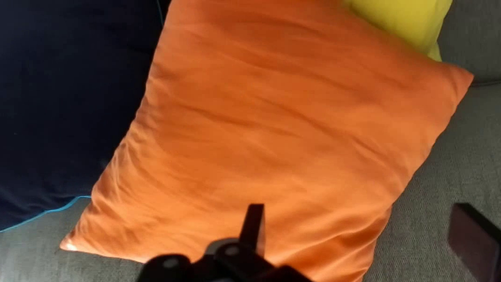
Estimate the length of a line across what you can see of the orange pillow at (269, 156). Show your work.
Real size: about 32.2 cm
Endpoints: (143, 98), (390, 211)
Size in pixels = sqrt((390 - 143)^2 + (211 - 98)^2) = 272 px
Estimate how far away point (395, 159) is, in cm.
39.4
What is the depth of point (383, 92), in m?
0.355
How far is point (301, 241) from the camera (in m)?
0.402
